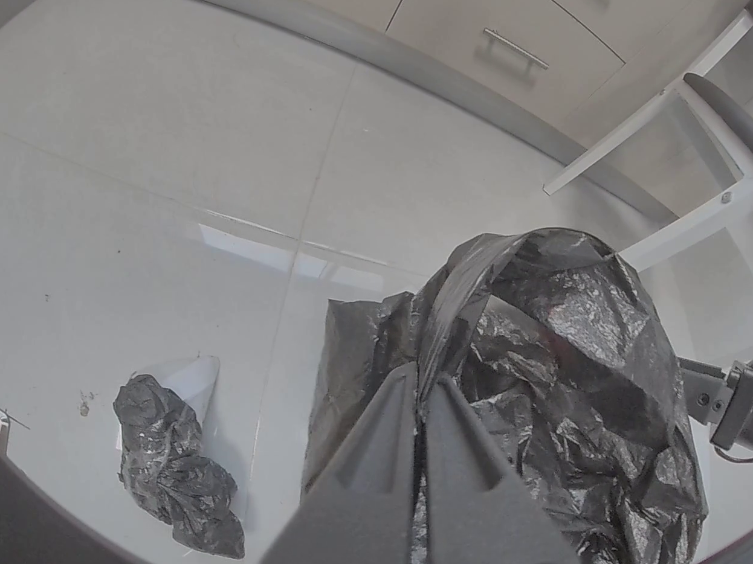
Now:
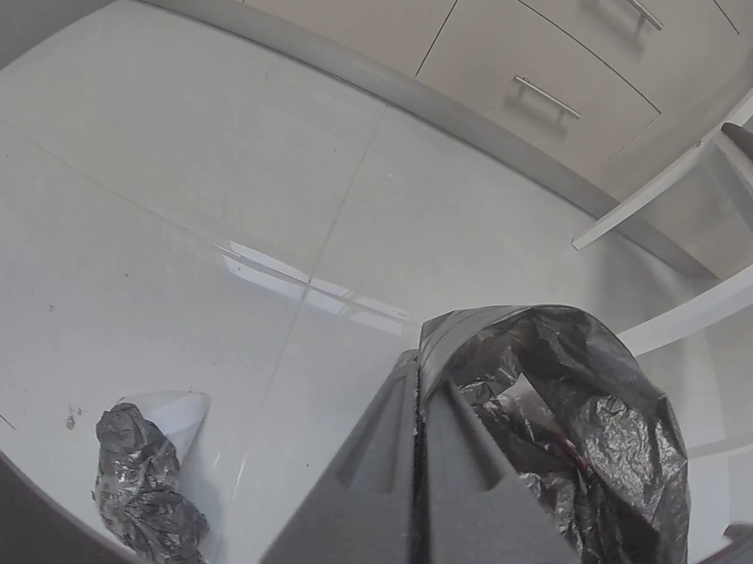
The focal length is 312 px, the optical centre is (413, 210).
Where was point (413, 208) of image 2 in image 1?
[390, 161]
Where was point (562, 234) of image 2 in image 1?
[533, 181]
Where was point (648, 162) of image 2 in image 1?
[613, 110]
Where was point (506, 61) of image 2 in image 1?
[475, 14]
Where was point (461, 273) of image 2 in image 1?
[441, 220]
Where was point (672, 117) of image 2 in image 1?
[636, 67]
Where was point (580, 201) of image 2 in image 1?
[549, 149]
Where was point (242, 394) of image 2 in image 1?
[248, 351]
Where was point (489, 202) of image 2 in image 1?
[463, 152]
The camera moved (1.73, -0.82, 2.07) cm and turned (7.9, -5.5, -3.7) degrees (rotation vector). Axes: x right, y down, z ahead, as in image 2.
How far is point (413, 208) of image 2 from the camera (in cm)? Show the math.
In image 1: (390, 161)
Lens distortion: small
Corrected for the turn = (390, 161) rotated by (-7.9, 5.5, 3.7) degrees = (422, 204)
Disparity in x = 422 - 413 = 9 px, too small to triangulate
Estimated depth ≈ 53.8 cm
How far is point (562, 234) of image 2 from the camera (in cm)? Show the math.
In image 1: (533, 181)
Lens distortion: too large to triangulate
Estimated depth ≈ 69.9 cm
